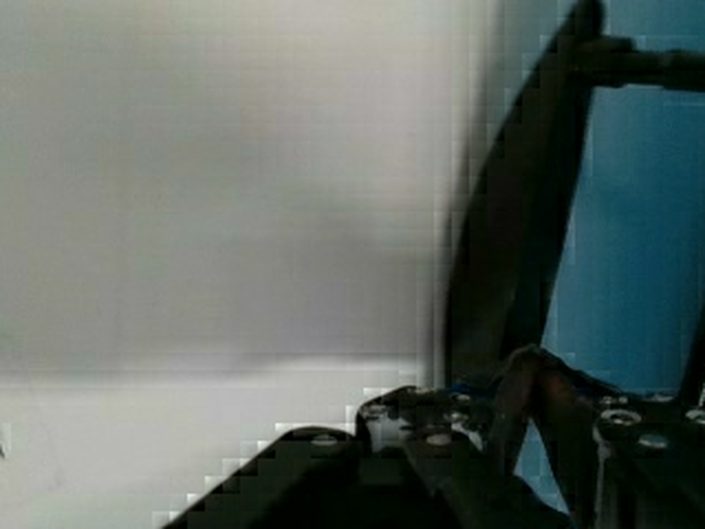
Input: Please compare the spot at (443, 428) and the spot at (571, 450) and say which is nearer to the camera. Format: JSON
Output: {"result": "spot at (443, 428)"}
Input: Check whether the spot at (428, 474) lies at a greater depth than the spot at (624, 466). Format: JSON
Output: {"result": false}
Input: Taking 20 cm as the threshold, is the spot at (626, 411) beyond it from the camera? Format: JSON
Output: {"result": false}
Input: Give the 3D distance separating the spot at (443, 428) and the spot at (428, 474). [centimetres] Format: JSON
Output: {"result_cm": 2.0}
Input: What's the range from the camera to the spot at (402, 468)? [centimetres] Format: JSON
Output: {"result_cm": 10.7}
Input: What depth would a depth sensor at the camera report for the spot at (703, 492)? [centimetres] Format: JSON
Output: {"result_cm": 9.1}
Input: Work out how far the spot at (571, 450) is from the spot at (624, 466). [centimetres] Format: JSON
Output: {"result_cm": 2.6}
